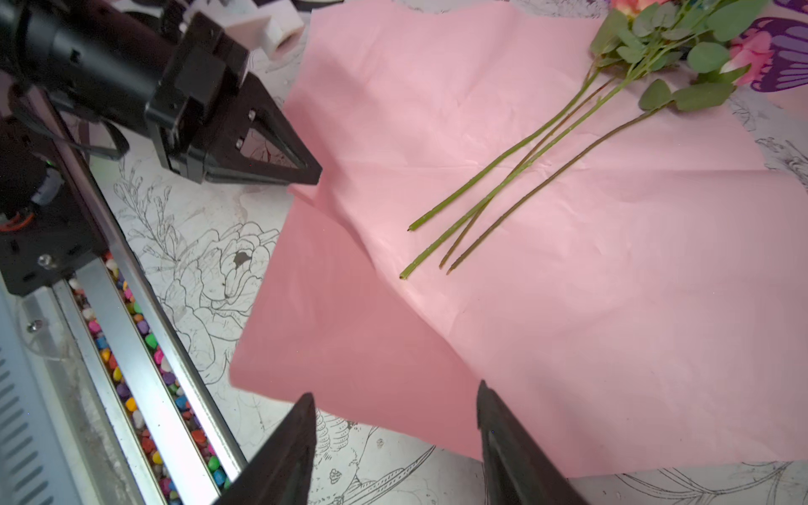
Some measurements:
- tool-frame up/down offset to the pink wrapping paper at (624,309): 0.080 metres down.
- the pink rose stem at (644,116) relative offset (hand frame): 0.310 metres to the right; 0.063 metres up; 0.315 metres forward.
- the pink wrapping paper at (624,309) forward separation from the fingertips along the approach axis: 0.145 metres.
